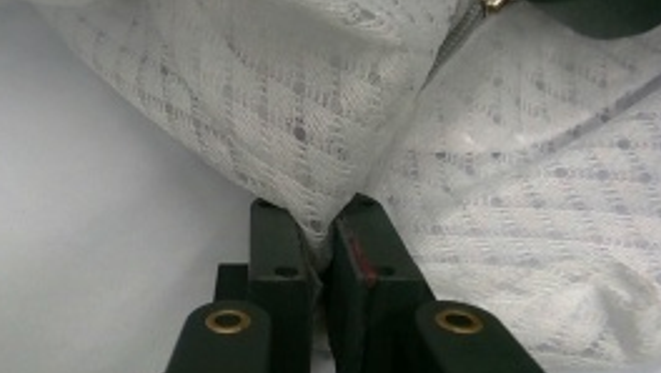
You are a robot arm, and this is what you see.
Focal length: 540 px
The depth at point x=456, y=206 is 4.1 inches.
Of point x=604, y=61 and point x=191, y=266, the camera is closer to point x=191, y=266.
Of the two, point x=456, y=326 and point x=116, y=369, the farther is point x=116, y=369.
The distance between the lens and point x=592, y=359 is 3.8 inches.
From where the picture was taken, point x=236, y=81 is about 3.4 inches away.
The distance separating point x=116, y=369 and point x=592, y=359 is roughly 3.4 inches.
